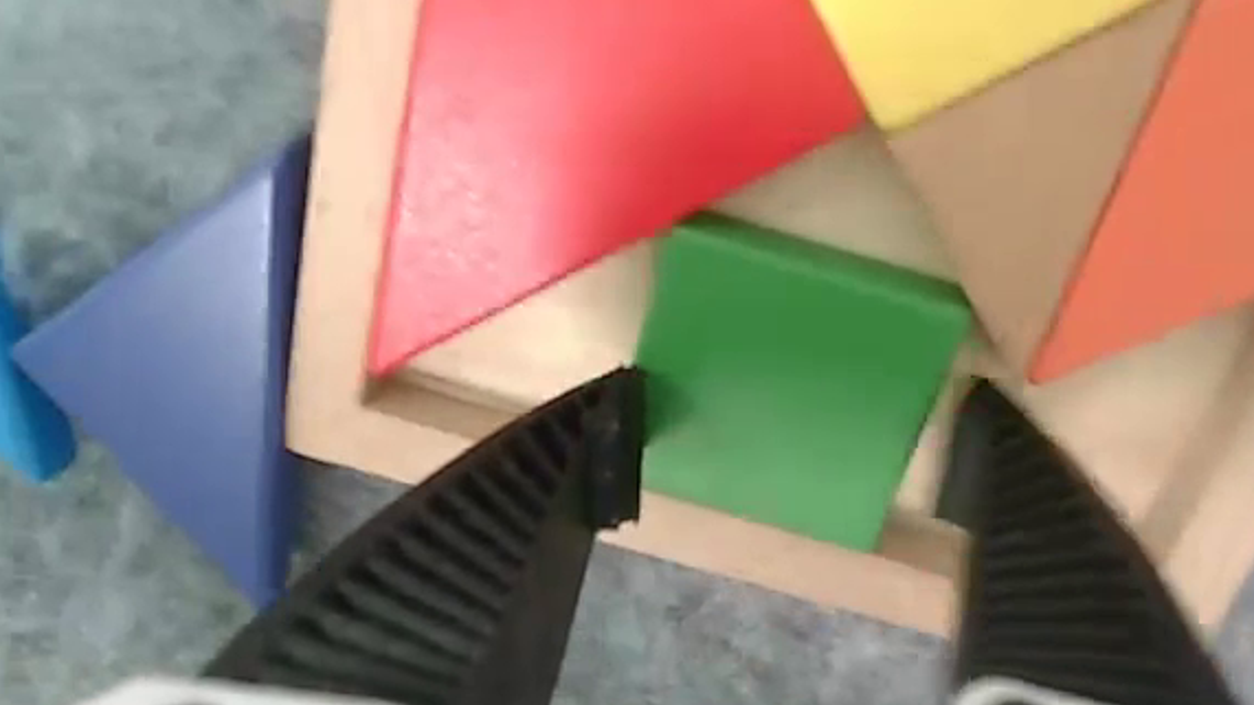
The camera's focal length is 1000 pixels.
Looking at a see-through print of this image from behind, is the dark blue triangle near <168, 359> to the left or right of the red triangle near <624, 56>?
Right.
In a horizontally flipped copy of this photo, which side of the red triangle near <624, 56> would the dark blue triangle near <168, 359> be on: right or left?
Right.
